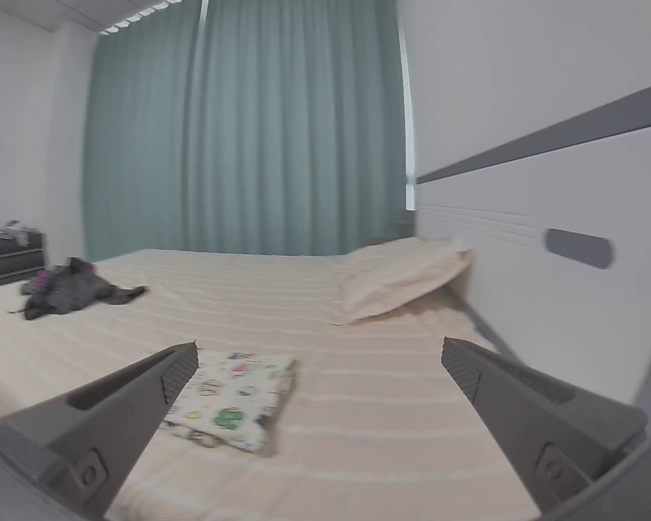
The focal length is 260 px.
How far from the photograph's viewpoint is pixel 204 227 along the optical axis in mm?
1981

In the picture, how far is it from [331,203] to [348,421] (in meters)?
1.585

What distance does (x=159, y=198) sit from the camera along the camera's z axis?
77.36 inches

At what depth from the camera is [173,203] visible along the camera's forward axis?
6.425ft

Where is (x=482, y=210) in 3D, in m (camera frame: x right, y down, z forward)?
(0.416, -0.120, 0.620)

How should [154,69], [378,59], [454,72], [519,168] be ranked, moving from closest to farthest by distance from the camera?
1. [519,168]
2. [454,72]
3. [378,59]
4. [154,69]

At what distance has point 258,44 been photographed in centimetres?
159.7

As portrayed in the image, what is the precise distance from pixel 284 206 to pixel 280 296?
1080 mm

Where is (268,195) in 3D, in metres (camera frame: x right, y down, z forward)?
(-0.425, -0.476, 1.867)

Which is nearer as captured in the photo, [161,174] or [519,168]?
[519,168]

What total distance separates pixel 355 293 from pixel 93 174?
2956 mm

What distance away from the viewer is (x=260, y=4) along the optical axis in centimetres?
150.6

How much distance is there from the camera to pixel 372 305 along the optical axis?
0.745 meters

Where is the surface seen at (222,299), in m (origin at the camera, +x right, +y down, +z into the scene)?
(-0.358, 0.144, 0.882)

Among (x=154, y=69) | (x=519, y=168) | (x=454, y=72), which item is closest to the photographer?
(x=519, y=168)

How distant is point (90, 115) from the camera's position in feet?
6.214

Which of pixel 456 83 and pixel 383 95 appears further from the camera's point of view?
pixel 383 95

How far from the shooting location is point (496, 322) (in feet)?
1.786

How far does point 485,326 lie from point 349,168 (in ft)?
4.791

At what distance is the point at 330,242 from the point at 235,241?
0.749 m

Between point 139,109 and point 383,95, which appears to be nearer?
point 383,95

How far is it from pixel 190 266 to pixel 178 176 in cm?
103.3

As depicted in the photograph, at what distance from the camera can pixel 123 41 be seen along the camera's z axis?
1.678 metres
